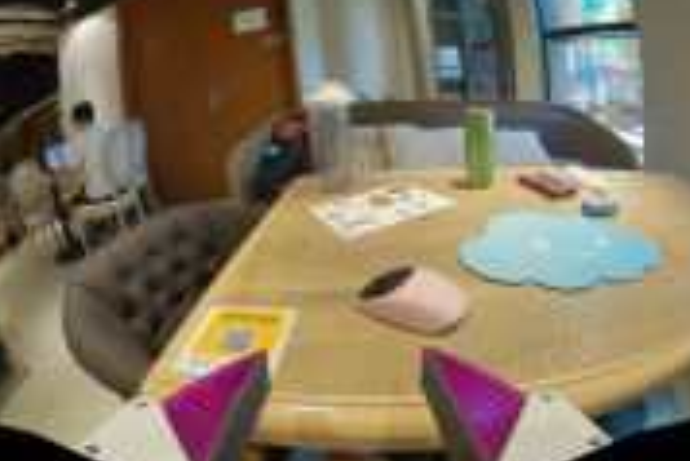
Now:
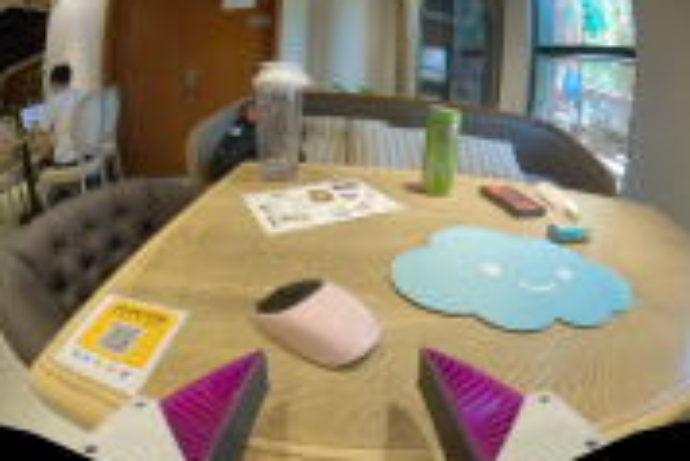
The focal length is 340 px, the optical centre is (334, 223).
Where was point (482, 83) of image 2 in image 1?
[498, 74]
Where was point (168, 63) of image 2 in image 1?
[189, 92]
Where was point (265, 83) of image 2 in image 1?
[315, 102]
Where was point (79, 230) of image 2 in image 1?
[143, 257]
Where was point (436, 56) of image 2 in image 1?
[450, 53]
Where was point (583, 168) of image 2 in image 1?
[605, 146]
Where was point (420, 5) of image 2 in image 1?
[427, 6]
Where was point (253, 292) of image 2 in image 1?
[350, 286]
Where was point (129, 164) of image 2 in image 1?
[164, 194]
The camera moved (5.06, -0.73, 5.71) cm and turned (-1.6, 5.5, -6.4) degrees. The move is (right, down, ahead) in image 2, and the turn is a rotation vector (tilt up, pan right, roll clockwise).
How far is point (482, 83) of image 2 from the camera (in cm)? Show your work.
Match in image 1: (498, 74)
Lens distortion: too large to triangulate
Depth by eye: about 265.0 cm
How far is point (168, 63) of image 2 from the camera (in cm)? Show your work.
Match in image 1: (189, 92)
Lens distortion: too large to triangulate
Depth by eye: about 272.6 cm
